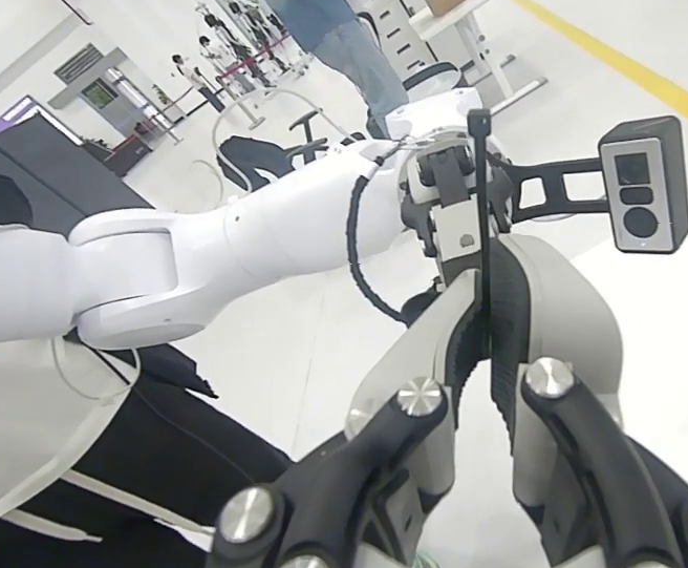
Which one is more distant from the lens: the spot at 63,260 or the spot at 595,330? the spot at 63,260
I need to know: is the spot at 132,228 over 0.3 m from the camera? yes
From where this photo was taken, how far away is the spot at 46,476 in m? around 0.671 m
